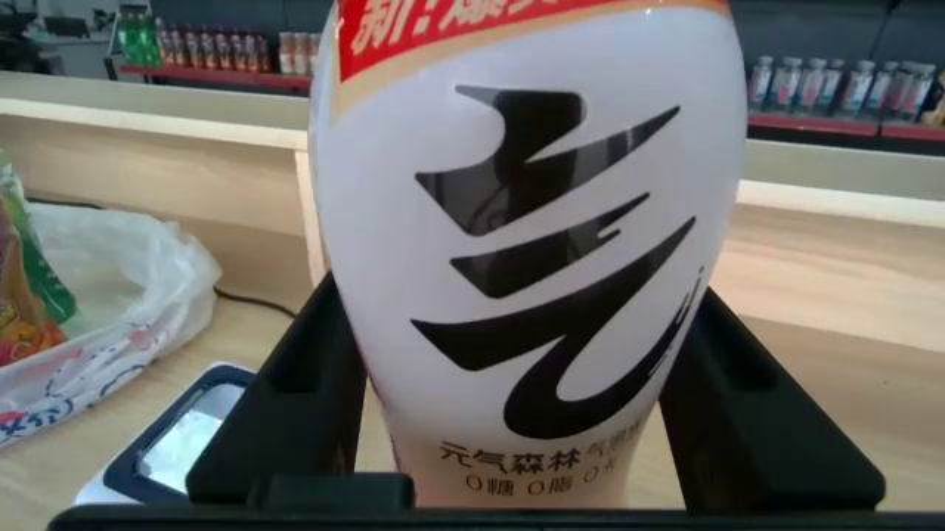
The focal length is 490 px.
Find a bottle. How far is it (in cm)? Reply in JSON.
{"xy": [523, 273], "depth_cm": 6.6}
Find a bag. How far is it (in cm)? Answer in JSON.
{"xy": [139, 272], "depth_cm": 46.7}
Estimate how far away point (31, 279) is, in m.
0.381
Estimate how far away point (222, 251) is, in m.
0.571
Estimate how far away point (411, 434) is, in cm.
9.0
